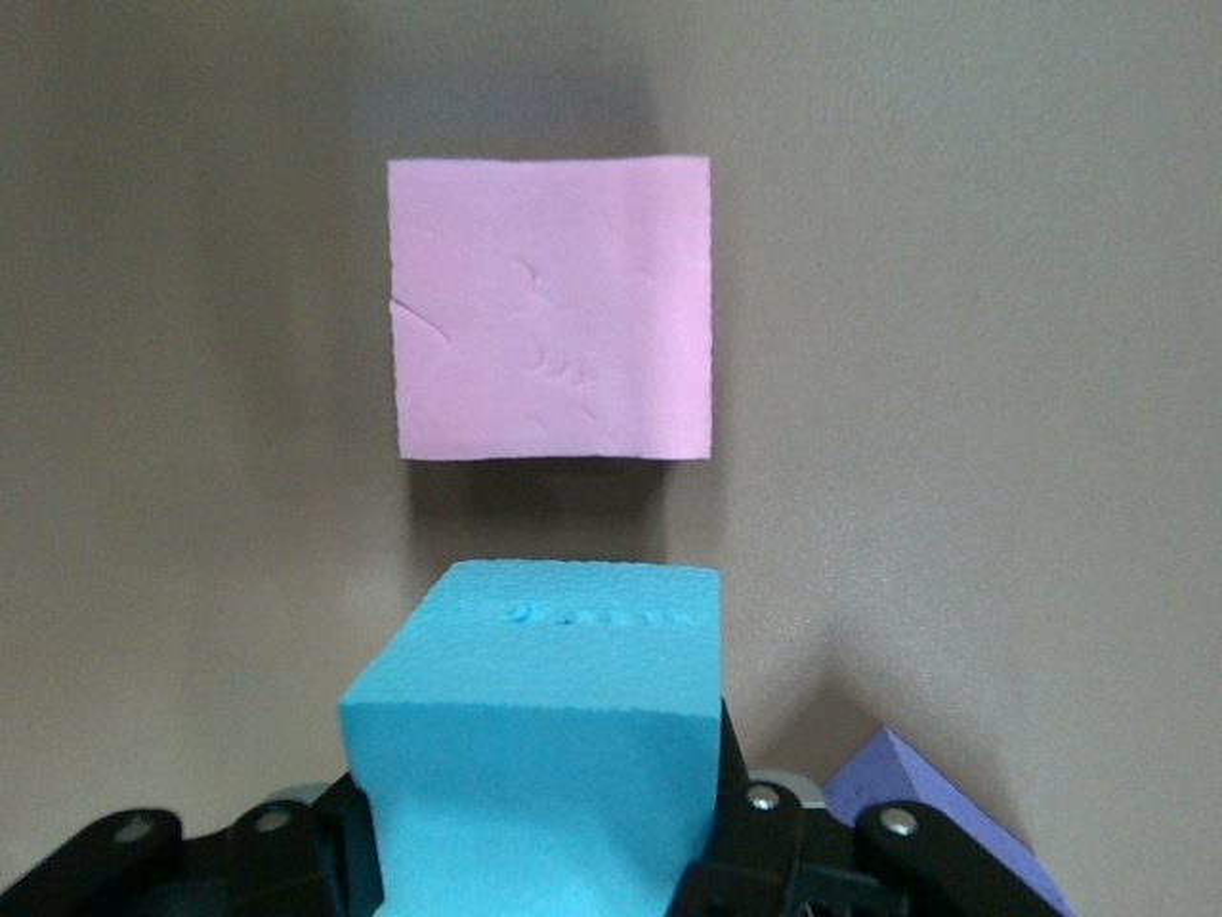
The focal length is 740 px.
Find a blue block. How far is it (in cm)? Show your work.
Location: (531, 730)
Endpoints: (344, 738), (718, 738)
Span in the image = 718 - 344 = 374 px
Physical span ≈ 5.6 cm
Distance = focal length · physical span / span in the image = 740 · 5.6 / 374 = 11.1 cm
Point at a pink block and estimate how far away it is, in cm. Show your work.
Location: (548, 281)
Endpoints: (391, 311), (708, 308)
Span in the image = √((708 - 391)² + (311 - 308)²) = 317 px
Physical span ≈ 6.3 cm
Distance = focal length · physical span / span in the image = 740 · 6.3 / 317 = 14.7 cm
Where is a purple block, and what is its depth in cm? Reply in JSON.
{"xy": [884, 772], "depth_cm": 19.6}
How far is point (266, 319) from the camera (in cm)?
21.2
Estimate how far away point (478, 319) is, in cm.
14.7
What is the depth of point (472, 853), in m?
0.11
